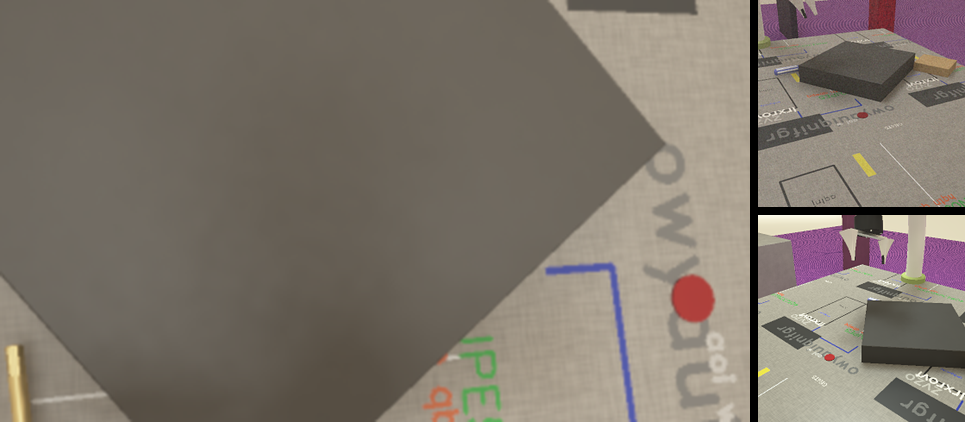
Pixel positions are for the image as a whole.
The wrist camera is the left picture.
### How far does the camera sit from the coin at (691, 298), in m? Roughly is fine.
About 0.32 m

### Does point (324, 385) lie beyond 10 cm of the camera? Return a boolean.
True

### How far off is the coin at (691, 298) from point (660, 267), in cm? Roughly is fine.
About 2 cm

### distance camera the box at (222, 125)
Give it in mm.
About 248 mm

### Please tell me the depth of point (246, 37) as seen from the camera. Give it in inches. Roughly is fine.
About 10 in

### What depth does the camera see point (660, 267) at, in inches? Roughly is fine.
About 13 in

